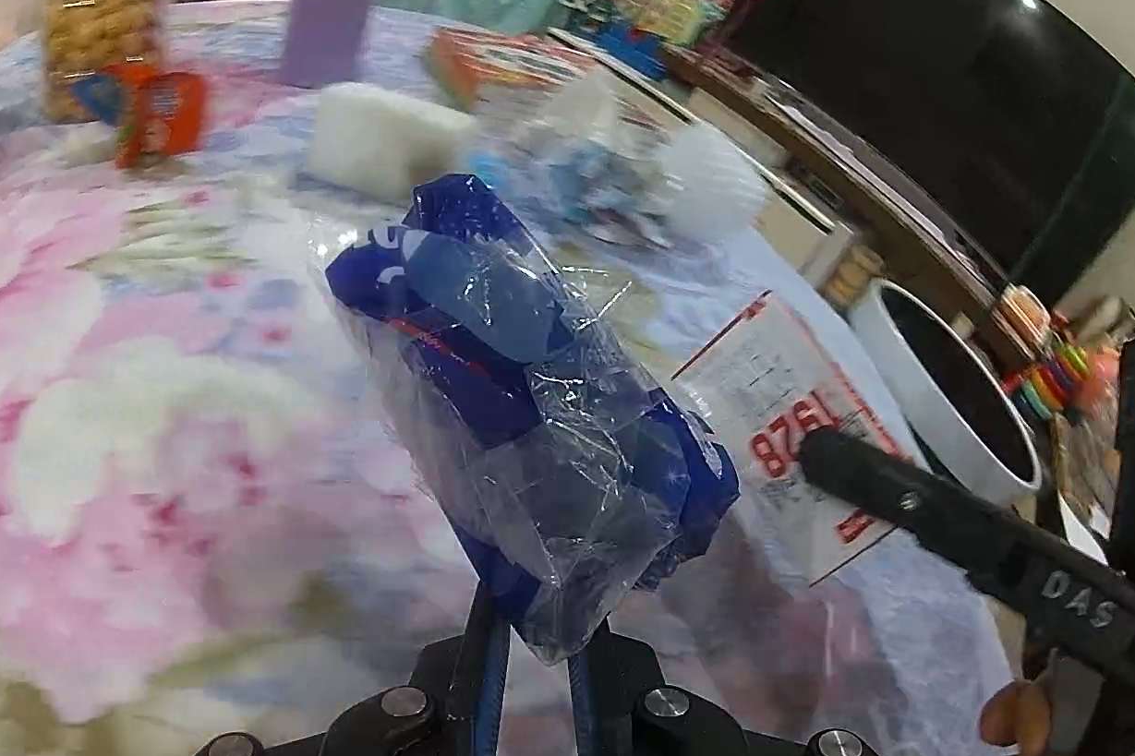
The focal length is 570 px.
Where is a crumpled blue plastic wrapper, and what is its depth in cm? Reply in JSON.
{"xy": [530, 418], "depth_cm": 9.6}
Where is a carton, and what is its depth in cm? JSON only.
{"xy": [797, 436], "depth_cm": 15.0}
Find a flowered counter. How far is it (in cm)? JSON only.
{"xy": [95, 418], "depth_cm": 14.0}
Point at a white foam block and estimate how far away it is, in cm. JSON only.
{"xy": [382, 140], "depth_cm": 22.5}
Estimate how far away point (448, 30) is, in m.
0.39
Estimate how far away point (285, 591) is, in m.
0.14
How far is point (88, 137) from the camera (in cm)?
21.7
